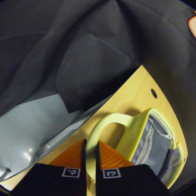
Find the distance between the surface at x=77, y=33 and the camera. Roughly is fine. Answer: 19 inches
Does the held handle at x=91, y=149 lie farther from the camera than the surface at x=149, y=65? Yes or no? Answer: No
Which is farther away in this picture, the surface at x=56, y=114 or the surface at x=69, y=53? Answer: The surface at x=56, y=114
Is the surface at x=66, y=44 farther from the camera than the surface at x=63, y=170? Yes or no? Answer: Yes
